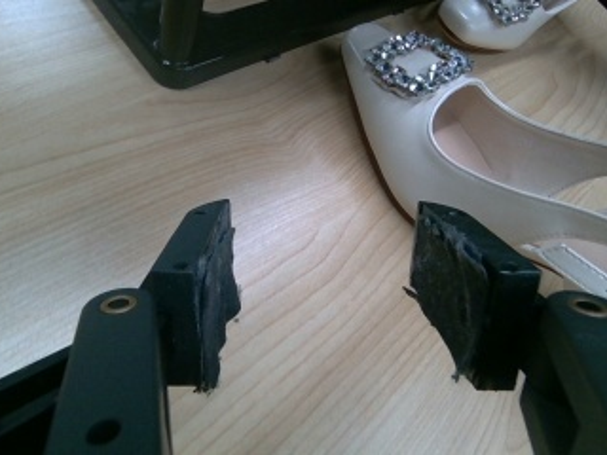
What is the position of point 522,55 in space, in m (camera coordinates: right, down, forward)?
(0.183, -0.144, 0.353)

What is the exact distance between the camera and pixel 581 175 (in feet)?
0.695

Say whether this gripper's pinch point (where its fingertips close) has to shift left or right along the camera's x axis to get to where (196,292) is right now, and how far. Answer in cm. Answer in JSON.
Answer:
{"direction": "left", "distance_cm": 2.4}

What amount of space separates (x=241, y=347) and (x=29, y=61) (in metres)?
0.156

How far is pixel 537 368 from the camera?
0.075m

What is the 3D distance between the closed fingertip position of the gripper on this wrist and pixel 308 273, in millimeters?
76

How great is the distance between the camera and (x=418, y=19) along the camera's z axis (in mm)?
313

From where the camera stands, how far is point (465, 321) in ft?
0.274

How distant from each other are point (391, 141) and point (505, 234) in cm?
6.8

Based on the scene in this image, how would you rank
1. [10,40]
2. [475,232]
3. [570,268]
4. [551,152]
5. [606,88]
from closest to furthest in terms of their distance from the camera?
[475,232] < [570,268] < [10,40] < [551,152] < [606,88]

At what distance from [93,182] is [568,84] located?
38.4cm

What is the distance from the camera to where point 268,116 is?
0.707 feet

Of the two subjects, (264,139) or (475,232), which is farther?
(264,139)

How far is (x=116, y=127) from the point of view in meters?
0.179

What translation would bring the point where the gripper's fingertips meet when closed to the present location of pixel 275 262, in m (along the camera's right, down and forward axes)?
(-0.017, 0.014, 0.070)

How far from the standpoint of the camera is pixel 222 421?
0.481ft

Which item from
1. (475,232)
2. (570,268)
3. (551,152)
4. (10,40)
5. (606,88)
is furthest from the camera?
(606,88)

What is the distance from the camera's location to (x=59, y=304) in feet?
0.464

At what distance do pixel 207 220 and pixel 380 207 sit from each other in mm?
140

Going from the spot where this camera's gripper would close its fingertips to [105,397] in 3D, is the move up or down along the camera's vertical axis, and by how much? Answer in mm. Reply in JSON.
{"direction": "down", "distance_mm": 20}

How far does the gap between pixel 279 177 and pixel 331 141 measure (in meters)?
0.042

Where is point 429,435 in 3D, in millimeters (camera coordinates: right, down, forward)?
(53, 88, 176)

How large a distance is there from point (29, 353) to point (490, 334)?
13.9 centimetres

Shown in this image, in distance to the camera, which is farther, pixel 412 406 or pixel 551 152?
pixel 551 152

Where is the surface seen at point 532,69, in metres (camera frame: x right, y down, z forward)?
(0.188, -0.131, 0.348)

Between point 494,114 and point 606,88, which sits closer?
point 494,114

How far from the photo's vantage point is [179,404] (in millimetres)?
143
